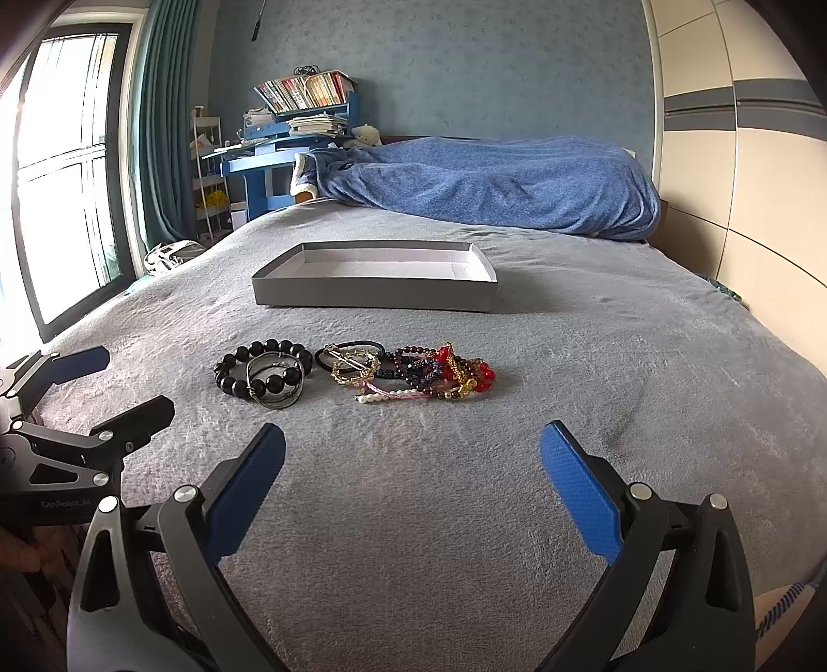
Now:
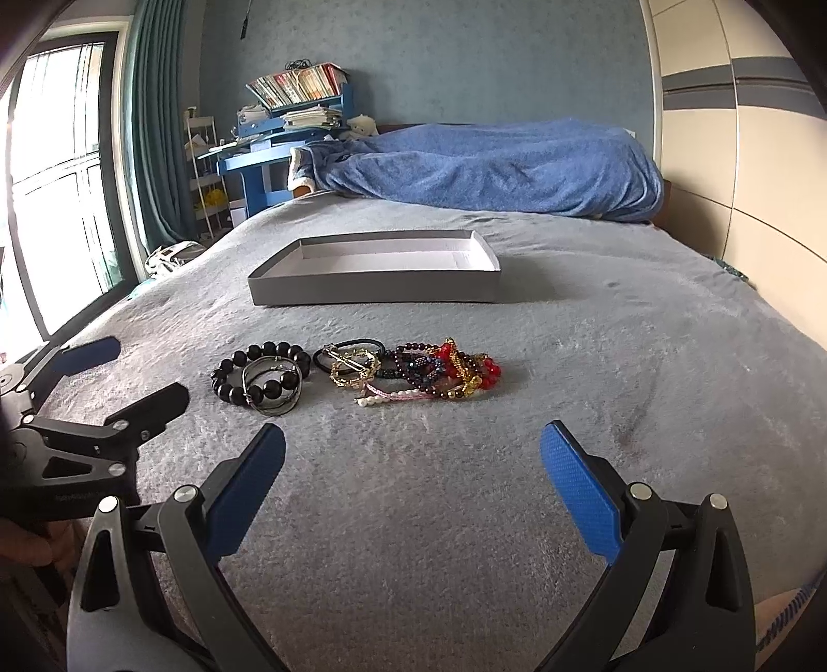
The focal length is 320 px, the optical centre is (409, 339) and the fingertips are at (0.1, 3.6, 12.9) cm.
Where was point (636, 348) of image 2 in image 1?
[625, 360]
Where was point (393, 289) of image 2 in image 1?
[392, 295]
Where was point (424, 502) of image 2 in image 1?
[420, 493]
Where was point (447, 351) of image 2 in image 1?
[445, 355]
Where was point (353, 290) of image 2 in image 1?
[354, 294]
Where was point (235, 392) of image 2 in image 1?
[238, 384]
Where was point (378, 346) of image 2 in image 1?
[378, 348]
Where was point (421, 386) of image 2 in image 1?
[419, 387]
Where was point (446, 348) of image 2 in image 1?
[443, 351]
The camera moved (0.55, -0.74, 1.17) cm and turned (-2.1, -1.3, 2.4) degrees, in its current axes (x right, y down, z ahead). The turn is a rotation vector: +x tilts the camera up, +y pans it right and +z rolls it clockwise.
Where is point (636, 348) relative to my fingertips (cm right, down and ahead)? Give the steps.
In image 1: (625, 360)
Lens distortion: too large to triangulate
Depth by eye ≈ 25.8 cm
Right of the camera ≈ 22.5 cm
Down from the camera ≈ 0.9 cm
Offset = (right, down, depth) − fingertips = (22.5, 0.9, 25.8) − (0.1, 3.6, 12.9) = (22.4, -2.7, 12.9) cm
Would the fingertips close on that exact spot? no
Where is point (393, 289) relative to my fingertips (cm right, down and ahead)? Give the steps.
In image 1: (392, 295)
Lens distortion: small
Corrected for the turn = (392, 295) rotated by (2.1, 1.3, -2.4) degrees = (397, 284)
Disparity in y = 284 − 289 = -5 px, too small to triangulate
Depth by eye ≈ 33.8 cm
Right of the camera = (x − centre x) × depth ÷ focal length = (393 − 409) × 33.8 ÷ 320 = -1.7 cm
Down from the camera = (y − centre y) × depth ÷ focal length = (289 − 339) × 33.8 ÷ 320 = -5.3 cm
Offset = (right, down, depth) − fingertips = (-1.7, -5.3, 33.8) − (0.1, 3.6, 12.9) = (-1.8, -8.9, 20.9) cm
Would the fingertips close on that exact spot? no
